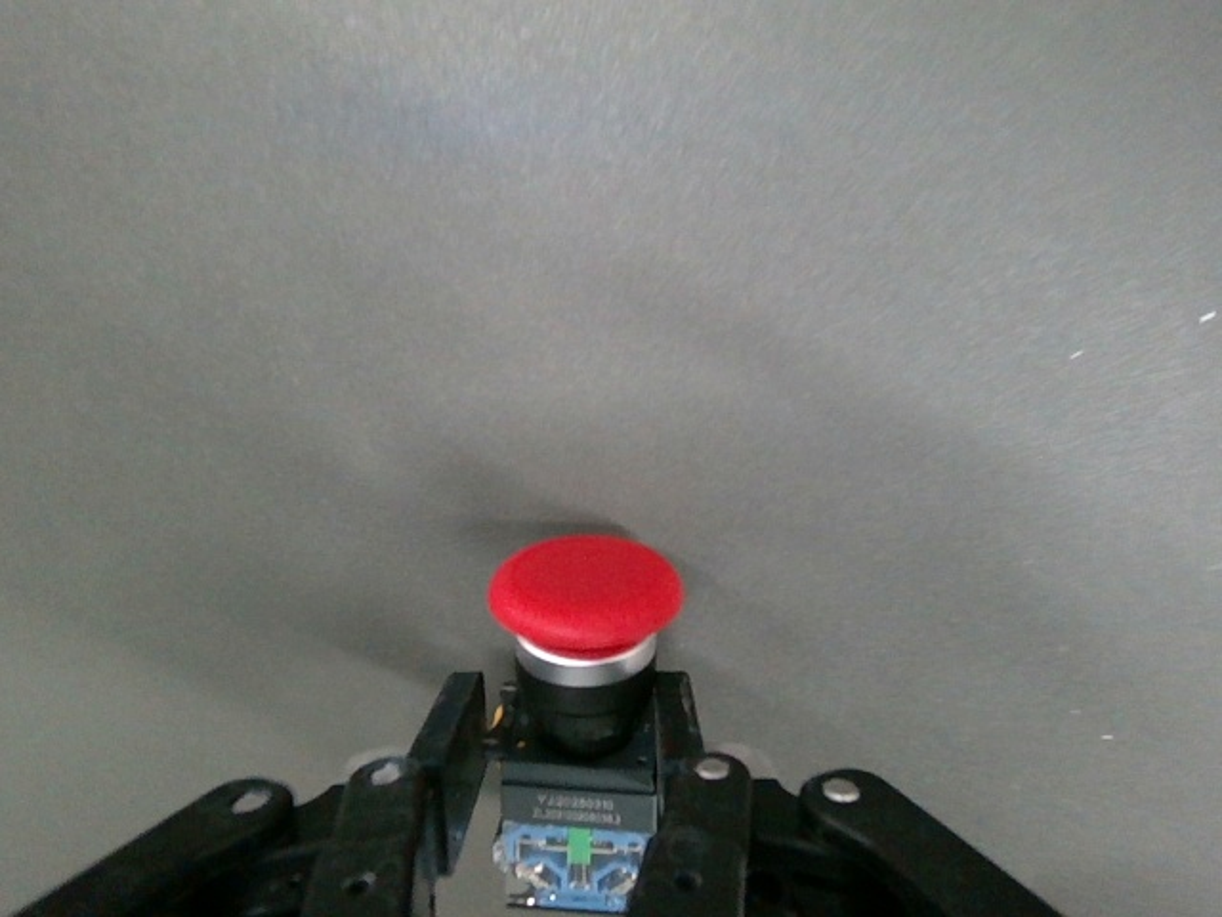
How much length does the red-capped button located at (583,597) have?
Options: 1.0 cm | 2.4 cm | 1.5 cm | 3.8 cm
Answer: 3.8 cm
